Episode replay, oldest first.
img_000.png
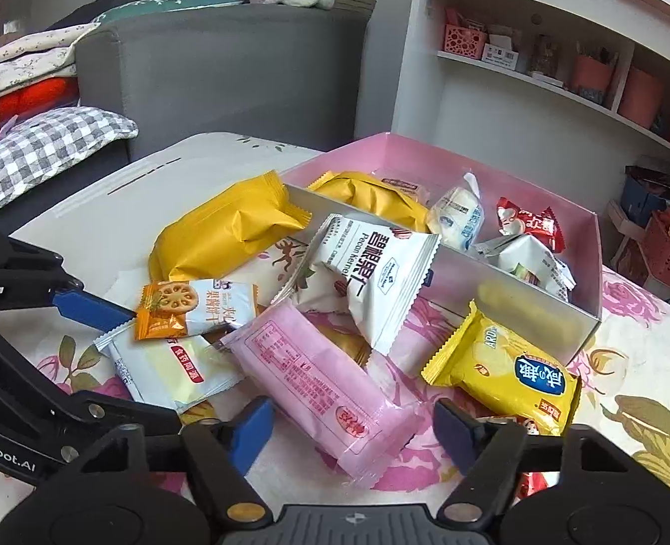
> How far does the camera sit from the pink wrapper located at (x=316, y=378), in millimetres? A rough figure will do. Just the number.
153
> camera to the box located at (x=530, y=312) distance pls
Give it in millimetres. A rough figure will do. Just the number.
203
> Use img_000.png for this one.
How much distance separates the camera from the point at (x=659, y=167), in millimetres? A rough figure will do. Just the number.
760
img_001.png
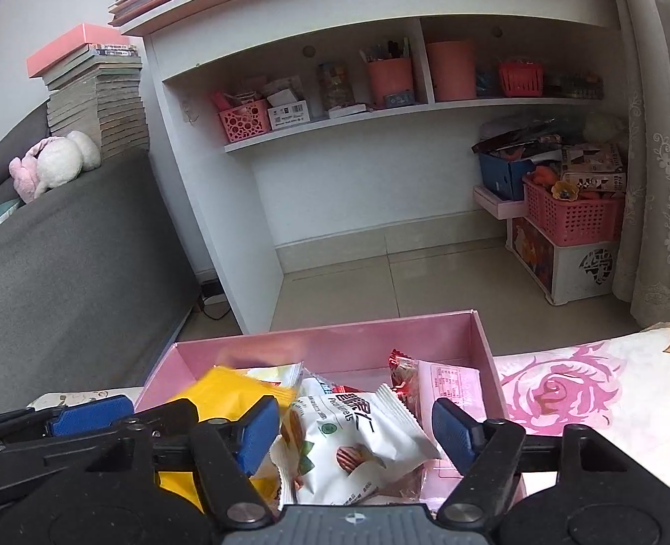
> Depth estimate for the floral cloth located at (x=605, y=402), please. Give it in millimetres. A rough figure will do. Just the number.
193
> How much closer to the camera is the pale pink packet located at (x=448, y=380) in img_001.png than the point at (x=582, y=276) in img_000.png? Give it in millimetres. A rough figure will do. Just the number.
71
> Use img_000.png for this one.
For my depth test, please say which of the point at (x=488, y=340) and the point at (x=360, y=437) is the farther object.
point at (x=488, y=340)
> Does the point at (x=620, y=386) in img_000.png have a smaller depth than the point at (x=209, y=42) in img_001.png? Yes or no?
Yes
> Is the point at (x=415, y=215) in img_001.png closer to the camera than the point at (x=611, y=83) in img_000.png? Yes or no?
No
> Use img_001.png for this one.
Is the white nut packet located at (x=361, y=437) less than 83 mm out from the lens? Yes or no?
No
